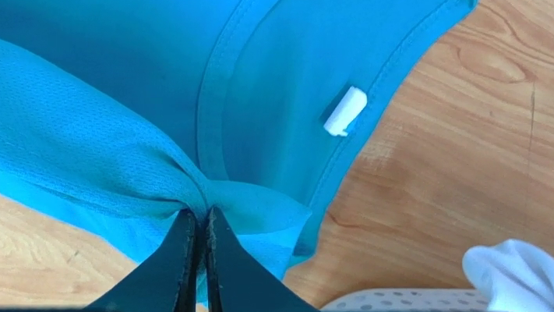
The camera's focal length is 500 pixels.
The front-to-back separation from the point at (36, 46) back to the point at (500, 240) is 9.8 centimetres.
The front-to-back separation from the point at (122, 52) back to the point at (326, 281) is 6.7 centimetres.
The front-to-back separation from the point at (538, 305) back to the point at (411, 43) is 6.5 centimetres.
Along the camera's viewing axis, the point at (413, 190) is 30.0 centimetres out.
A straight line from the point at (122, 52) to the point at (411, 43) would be 14.7 centimetres long.
